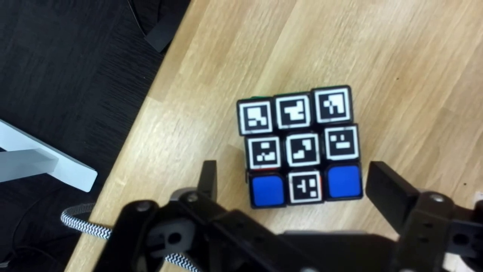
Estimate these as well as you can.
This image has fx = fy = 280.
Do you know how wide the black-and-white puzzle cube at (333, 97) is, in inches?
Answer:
0.7 inches
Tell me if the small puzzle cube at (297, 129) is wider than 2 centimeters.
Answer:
yes
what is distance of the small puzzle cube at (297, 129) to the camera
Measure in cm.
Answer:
13.4 centimeters
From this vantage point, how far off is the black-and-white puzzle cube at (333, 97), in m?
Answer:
0.129 meters
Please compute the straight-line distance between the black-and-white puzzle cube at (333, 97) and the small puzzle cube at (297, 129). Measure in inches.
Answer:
0.9 inches
